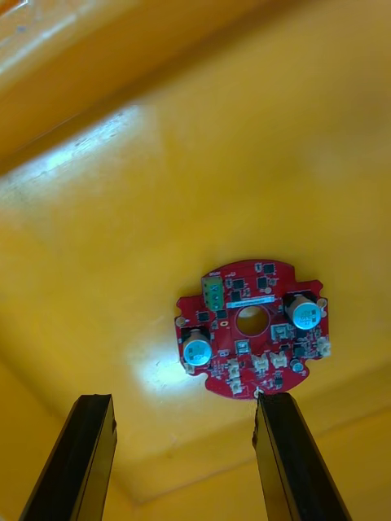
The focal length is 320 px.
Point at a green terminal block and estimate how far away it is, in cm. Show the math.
Position in the image: (213, 291)
Endpoints: (204, 294), (222, 294)
Size in the image = 222 − 204 = 18 px
Actual size ≈ 1.1 cm
Distance from the camera = focal length × actual size ÷ size in the image = 320 × 1.1 ÷ 18 = 19.6 cm
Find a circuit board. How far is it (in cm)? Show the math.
Position in the image: (211, 331)
Endpoints: (178, 341), (327, 316)
Size in the image = √((327 − 178)² + (341 − 316)²) = 151 px
Actual size ≈ 9.0 cm
Distance from the camera = focal length × actual size ÷ size in the image = 320 × 9.0 ÷ 151 = 19.1 cm
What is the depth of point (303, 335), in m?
0.19
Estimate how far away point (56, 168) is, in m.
0.16
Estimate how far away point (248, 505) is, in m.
0.23
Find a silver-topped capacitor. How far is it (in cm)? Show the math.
Position in the image: (197, 348)
Endpoints: (197, 329), (197, 365)
Size in the image = 365 − 329 = 36 px
Actual size ≈ 2.0 cm
Distance from the camera = focal length × actual size ÷ size in the image = 320 × 2.0 ÷ 36 = 17.8 cm
